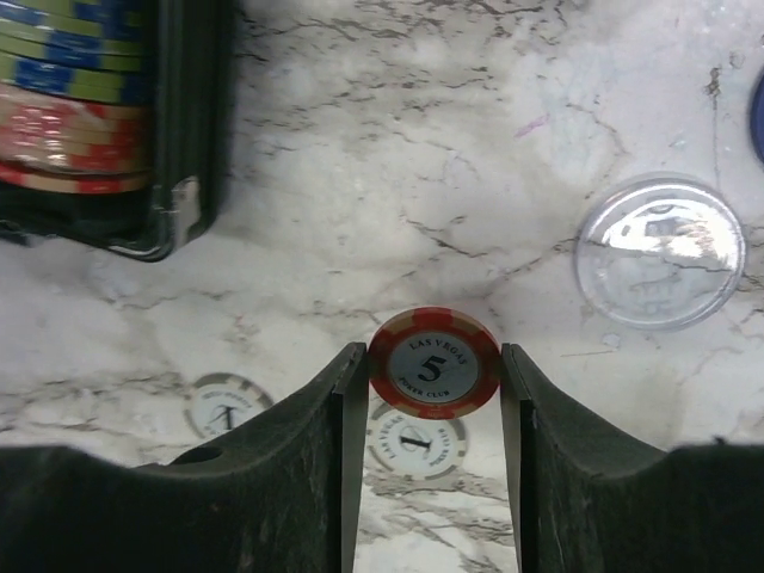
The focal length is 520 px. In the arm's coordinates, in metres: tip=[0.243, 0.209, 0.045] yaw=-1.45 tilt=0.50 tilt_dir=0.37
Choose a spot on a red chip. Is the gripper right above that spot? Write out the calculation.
Red chip: pixel (435, 352)
Going straight down, the gripper lands at: (439, 355)
Offset right in the picture ≈ -0.001 m
Offset up in the picture ≈ 0.002 m
Picture right, in the arm's axes = (cos(yaw), sin(yaw)) = (cos(-1.45), sin(-1.45)) = (0.121, -0.993)
Picture up, in the arm's axes = (-sin(yaw), cos(yaw)) = (0.993, 0.121)
Move = offset right * picture right + offset up * picture up = -0.001 * (0.121, -0.993) + 0.002 * (0.993, 0.121) = (0.002, 0.001) m
New position = tip + move = (0.243, 0.209) + (0.002, 0.001) = (0.245, 0.210) m
Distance to move = sqrt(0.002^2 + 0.001^2) = 0.002 m
Lined up (within 0.02 m)? 0.002 < 0.02, so yes
